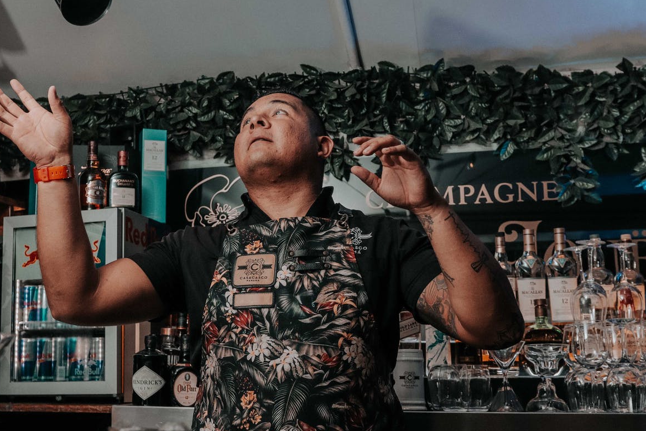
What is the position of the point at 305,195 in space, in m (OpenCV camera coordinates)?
(-0.05, -0.05, 2.03)

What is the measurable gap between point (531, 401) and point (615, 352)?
0.29 meters

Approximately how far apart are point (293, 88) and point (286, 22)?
0.32 metres

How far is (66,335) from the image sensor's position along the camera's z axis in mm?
3516

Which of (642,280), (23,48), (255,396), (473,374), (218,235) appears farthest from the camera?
(23,48)

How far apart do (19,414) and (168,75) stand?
5.79 feet

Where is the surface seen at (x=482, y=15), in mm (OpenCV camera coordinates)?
(683, -865, 3566)

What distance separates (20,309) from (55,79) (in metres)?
1.23

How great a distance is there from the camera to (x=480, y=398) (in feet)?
8.64

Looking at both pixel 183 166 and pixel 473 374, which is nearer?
pixel 473 374

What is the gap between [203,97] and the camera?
12.7 ft

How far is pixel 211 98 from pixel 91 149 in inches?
25.0

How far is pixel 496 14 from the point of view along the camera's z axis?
3558 mm

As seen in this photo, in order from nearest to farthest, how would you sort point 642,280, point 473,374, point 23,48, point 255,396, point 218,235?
point 255,396, point 218,235, point 473,374, point 642,280, point 23,48

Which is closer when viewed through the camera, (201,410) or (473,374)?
(201,410)

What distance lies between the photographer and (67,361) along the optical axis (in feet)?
11.5

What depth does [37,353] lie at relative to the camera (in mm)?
3517

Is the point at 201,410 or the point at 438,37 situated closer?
the point at 201,410

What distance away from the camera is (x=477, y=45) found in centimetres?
369

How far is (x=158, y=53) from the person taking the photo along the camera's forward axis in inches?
151

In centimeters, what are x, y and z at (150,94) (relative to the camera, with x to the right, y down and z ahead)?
(-86, -61, 398)

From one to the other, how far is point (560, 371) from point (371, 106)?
1.46 meters

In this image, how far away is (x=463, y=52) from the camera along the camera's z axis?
3.72 m
